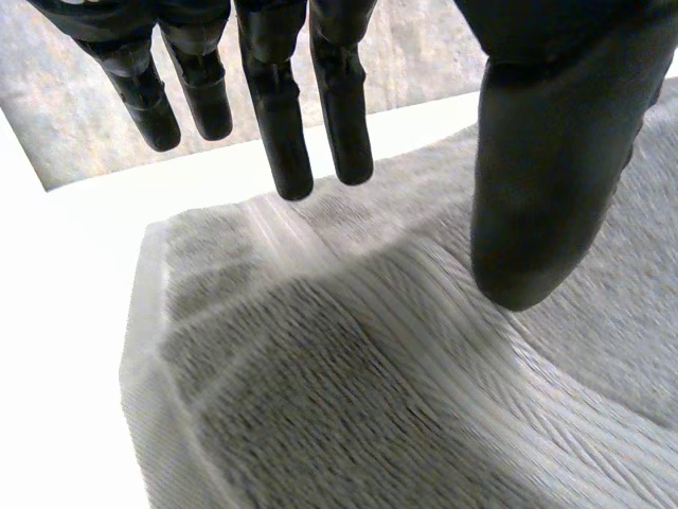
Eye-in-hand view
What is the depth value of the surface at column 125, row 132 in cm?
Approx. 63.6 cm

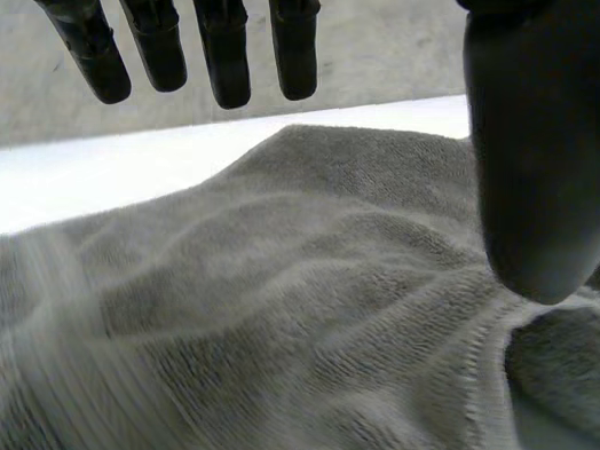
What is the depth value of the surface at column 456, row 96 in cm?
Approx. 90.6 cm

